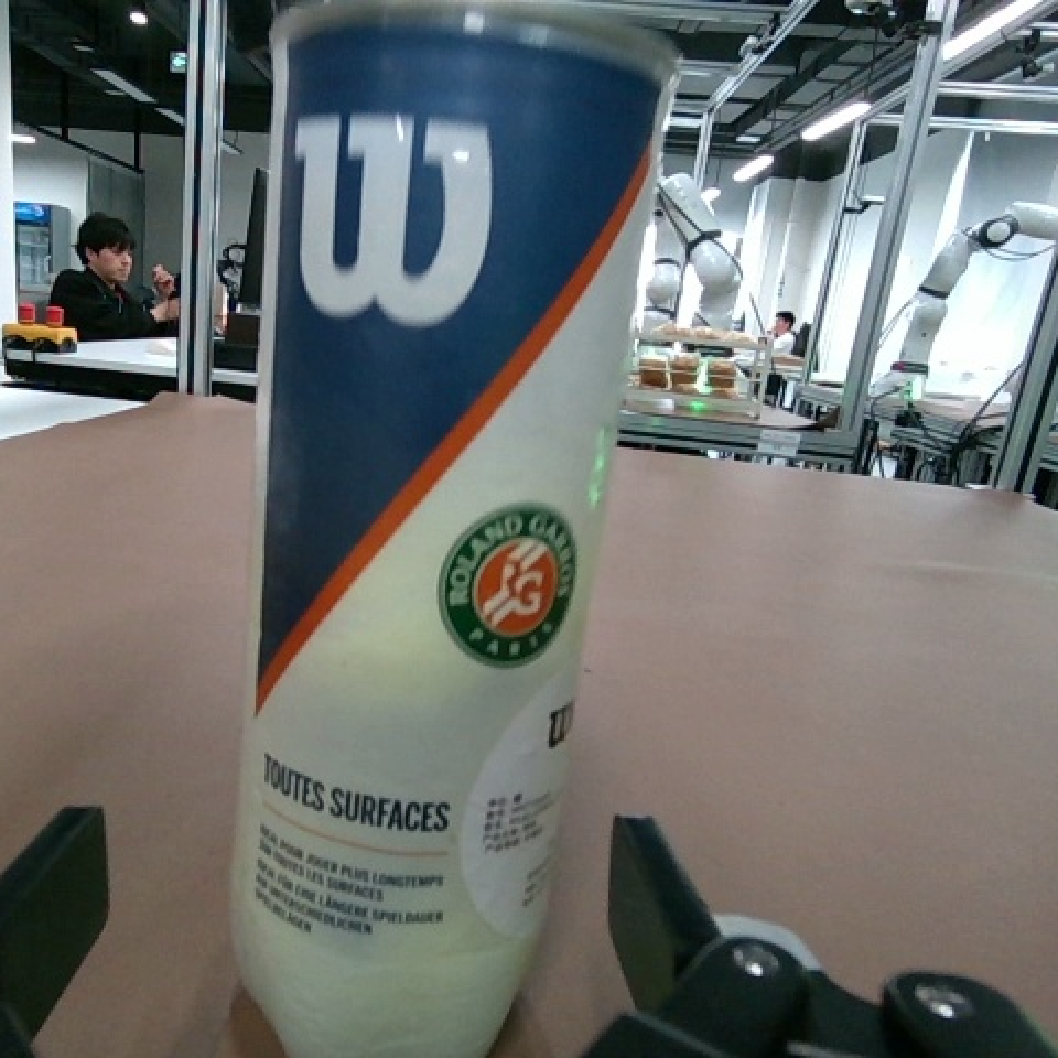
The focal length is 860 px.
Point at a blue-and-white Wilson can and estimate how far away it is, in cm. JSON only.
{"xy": [466, 159], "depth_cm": 12.4}
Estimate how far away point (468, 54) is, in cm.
11.9
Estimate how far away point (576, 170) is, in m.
0.128
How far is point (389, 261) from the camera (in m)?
0.130
